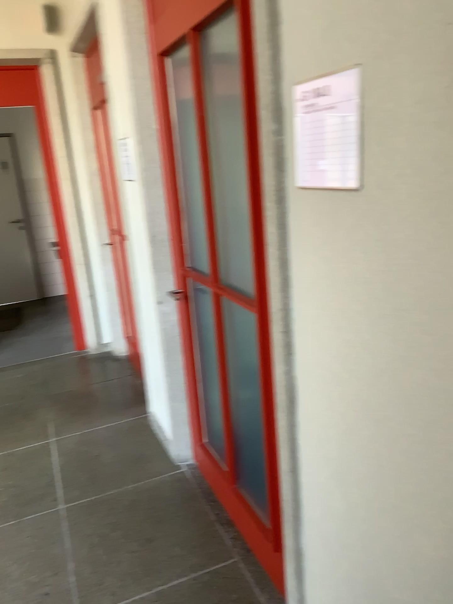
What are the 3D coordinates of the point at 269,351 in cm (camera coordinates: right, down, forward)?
(14, 18, 158)

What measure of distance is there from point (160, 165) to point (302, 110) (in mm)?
1285

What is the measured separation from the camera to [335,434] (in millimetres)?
1181

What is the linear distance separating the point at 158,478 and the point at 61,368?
1.88m

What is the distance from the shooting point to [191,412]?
2545 mm

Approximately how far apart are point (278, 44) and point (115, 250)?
3.23 metres

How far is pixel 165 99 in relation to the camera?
2.11 meters

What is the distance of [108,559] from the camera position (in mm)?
2072

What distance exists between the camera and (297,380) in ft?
4.34

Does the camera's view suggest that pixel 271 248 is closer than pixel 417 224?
No

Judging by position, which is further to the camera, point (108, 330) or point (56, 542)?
point (108, 330)

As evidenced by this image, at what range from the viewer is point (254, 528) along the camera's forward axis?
2.03 meters

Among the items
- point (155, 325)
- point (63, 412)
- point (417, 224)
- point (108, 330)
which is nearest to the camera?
point (417, 224)

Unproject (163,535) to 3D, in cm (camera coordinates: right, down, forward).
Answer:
(-27, 105, 218)

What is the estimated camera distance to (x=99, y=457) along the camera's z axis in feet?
9.18

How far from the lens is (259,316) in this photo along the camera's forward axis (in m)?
1.65

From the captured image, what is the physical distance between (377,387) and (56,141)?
12.3ft

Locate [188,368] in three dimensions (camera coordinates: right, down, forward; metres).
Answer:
(-0.18, 0.37, 2.52)

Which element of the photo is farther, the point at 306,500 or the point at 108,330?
the point at 108,330

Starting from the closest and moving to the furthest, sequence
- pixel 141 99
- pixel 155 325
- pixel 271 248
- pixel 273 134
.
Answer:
pixel 273 134, pixel 271 248, pixel 141 99, pixel 155 325

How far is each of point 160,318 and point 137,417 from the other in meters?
0.96

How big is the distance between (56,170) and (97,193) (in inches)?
15.9

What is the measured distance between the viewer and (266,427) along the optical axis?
1.71 m
